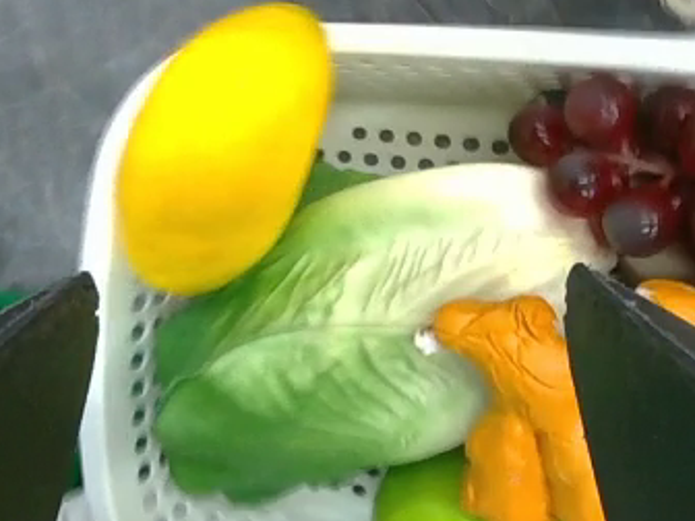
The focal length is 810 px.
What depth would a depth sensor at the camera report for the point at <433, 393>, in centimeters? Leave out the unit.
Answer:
26.4
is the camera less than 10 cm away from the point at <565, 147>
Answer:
No
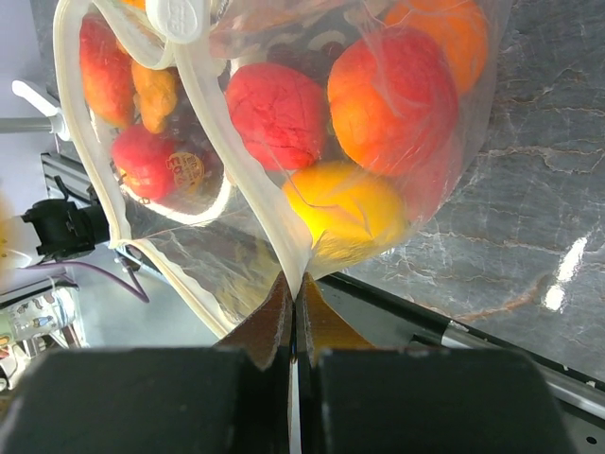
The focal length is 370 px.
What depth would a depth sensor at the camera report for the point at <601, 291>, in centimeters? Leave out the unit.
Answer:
25.9
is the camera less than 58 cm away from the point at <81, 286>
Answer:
No
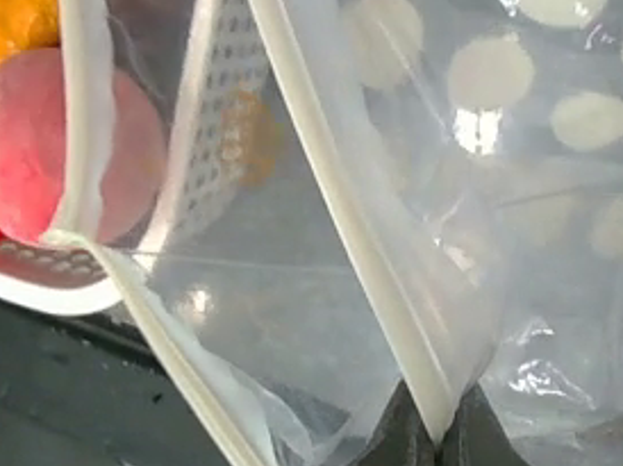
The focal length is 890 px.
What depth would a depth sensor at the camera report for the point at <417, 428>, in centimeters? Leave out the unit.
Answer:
11.4
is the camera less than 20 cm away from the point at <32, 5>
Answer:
No
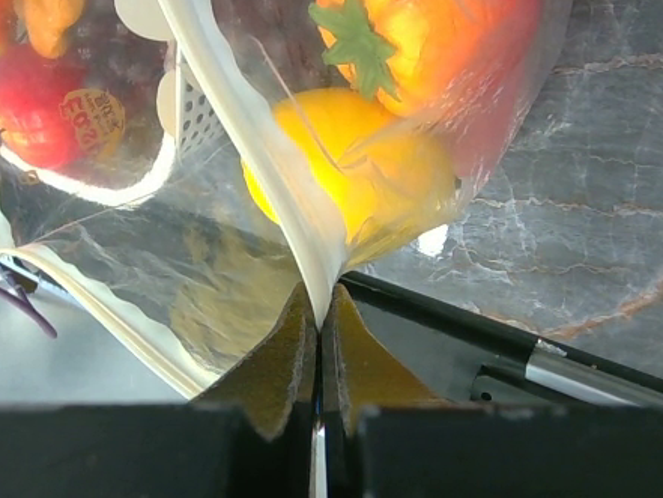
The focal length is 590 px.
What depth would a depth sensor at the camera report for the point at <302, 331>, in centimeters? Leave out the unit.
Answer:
10.7
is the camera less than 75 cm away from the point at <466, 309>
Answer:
Yes
